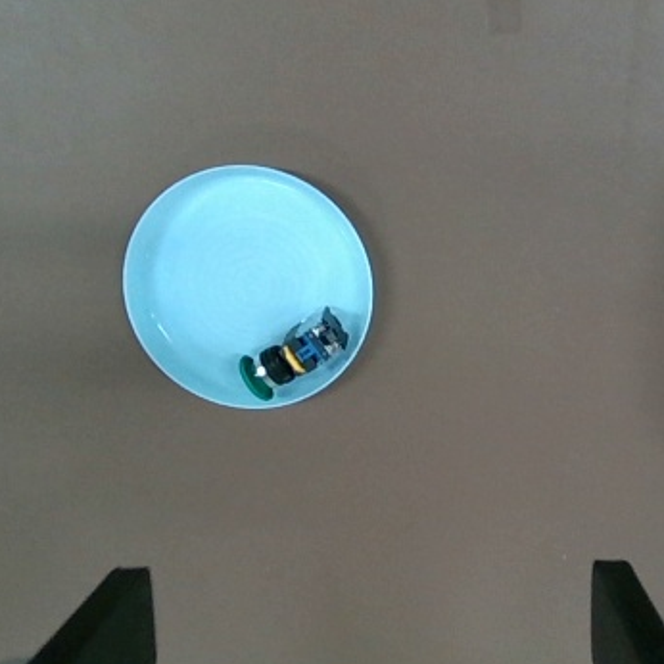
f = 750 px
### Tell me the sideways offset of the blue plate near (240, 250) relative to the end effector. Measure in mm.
left: 128

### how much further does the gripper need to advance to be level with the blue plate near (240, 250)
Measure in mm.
400

